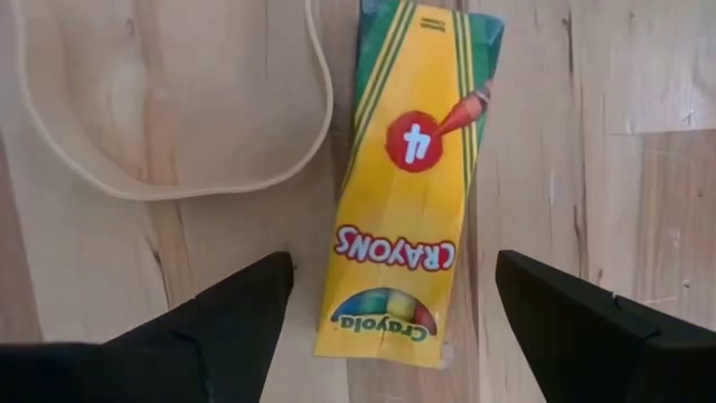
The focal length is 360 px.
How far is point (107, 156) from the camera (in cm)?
10.0
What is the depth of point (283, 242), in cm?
10.7
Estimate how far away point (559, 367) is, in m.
0.08
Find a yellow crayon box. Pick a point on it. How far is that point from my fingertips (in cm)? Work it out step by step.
Where the fingertips would meet: pixel (401, 262), depth ≈ 10.9 cm
Yellow crayon box: pixel (406, 180), depth ≈ 8.7 cm
Forward = object depth - fingertip depth = 8.7 - 10.9 = -2.2 cm
Right of the fingertips ≈ -0.1 cm
Down from the fingertips ≈ -2.3 cm
Straight-line distance = √(forward² + right² + down²) = √((-2.2)² + (-0.1)² + (-2.3)²) = 3.2 cm
